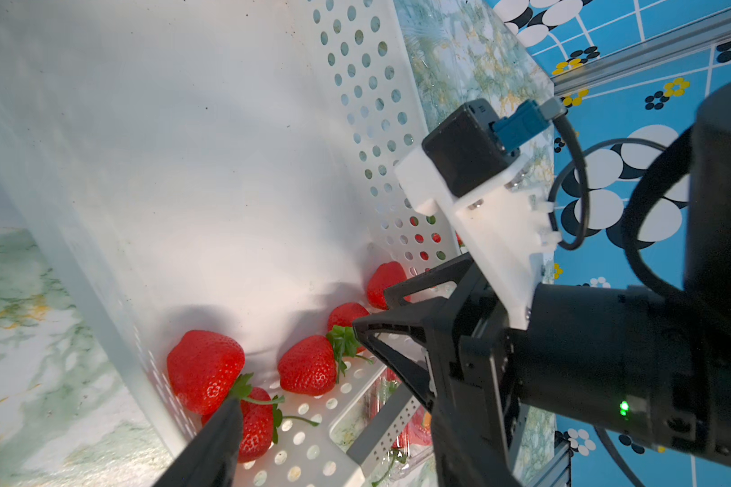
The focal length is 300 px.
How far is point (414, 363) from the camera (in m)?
0.190
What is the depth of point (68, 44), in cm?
16.1
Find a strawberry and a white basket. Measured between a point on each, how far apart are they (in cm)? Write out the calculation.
Strawberry: at (207, 358), depth ≈ 17.7 cm
White basket: at (171, 134), depth ≈ 19.0 cm
Gap in the image plane ≈ 13.1 cm
Depth gap = 19.0 - 17.7 = 1.3 cm
Distance = √(gap in the image plane² + depth gap²) = √(13.1² + 1.3²) = 13.2 cm
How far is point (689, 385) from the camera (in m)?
0.107
